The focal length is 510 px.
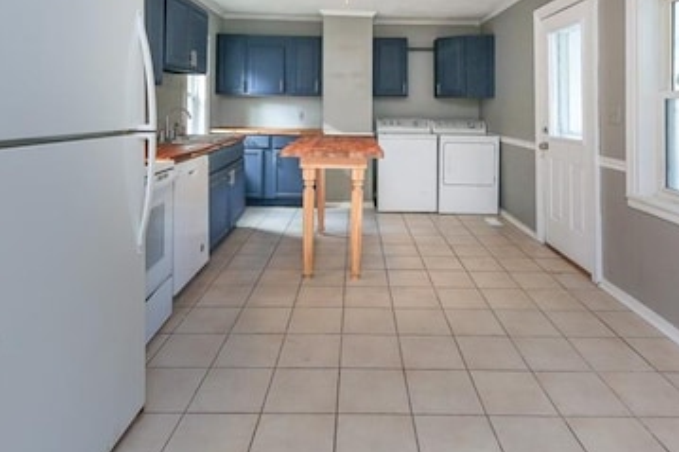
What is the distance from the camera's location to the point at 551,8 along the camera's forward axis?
3.96 metres

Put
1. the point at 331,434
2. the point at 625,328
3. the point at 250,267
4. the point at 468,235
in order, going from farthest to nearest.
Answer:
the point at 468,235 > the point at 250,267 > the point at 625,328 > the point at 331,434

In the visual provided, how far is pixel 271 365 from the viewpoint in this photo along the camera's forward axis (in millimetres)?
2404

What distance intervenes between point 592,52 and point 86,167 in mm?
3233

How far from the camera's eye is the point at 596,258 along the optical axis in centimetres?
349

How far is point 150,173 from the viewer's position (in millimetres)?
1720

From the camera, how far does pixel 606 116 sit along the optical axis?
3262 mm

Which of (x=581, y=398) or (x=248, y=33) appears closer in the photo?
(x=581, y=398)

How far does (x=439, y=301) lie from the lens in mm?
3225

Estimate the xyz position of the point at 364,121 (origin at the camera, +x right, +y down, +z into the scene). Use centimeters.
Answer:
(29, -127, 604)

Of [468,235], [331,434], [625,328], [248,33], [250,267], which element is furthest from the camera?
[248,33]

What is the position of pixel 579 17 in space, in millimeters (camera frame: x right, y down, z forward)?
(1700, -1486, 3525)

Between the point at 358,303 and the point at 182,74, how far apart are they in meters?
3.03

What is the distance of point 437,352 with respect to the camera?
2564 mm

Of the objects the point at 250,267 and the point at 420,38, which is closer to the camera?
the point at 250,267

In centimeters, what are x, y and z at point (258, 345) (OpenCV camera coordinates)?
(-41, 58, 261)

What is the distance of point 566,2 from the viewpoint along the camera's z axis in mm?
3678

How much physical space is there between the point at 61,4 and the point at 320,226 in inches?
148

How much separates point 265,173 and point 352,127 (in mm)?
1179

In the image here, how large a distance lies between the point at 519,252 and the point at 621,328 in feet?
4.93

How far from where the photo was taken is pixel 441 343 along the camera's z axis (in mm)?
2662

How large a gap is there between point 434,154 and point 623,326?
315cm

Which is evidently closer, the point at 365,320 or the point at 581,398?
the point at 581,398
